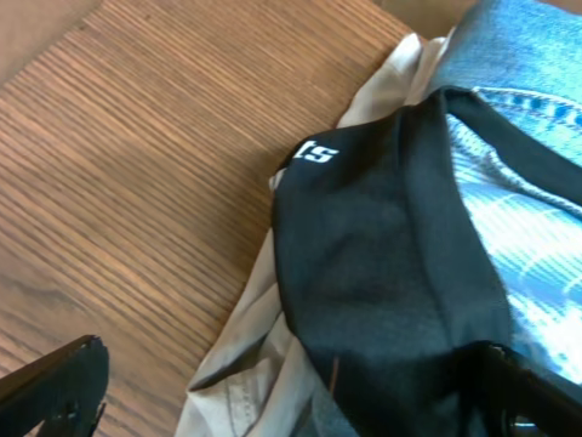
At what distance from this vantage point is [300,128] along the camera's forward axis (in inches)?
8.85

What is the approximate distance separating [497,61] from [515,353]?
11.0 cm

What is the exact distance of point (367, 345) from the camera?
0.096 metres

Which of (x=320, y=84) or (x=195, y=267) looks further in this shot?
(x=320, y=84)

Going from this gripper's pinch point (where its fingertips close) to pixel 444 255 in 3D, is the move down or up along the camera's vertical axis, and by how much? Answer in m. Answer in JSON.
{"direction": "up", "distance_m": 0.025}

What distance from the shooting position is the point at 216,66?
0.759 ft

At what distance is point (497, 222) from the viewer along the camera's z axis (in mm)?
110

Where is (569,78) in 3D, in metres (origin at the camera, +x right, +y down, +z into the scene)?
(0.100, -0.050, 0.139)

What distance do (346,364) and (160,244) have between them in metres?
0.129

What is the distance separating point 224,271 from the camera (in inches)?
7.75

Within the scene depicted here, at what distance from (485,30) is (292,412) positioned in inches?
6.26

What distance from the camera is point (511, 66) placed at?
0.143m

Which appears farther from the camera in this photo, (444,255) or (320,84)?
(320,84)

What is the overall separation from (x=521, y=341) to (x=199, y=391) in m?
0.117

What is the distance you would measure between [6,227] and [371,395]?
0.617ft

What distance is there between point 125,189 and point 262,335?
0.104m

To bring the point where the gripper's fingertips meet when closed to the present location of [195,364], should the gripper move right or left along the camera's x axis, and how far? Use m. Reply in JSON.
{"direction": "left", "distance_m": 0.045}

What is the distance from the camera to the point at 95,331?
7.18 inches

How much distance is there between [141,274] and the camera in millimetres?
192

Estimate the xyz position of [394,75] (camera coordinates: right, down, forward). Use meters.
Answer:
(0.061, -0.084, 0.232)

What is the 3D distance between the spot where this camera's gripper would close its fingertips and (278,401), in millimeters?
54

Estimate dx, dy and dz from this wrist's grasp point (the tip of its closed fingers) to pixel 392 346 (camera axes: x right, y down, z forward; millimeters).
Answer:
(24, -3, -2)

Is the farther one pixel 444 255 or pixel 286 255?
pixel 286 255

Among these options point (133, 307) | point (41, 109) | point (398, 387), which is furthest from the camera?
point (41, 109)

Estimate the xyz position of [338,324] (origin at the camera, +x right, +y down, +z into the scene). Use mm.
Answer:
(12, 27, 101)

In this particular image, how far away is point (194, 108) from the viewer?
22.1 cm

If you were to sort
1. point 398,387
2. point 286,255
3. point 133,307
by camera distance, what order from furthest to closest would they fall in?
point 133,307 → point 286,255 → point 398,387
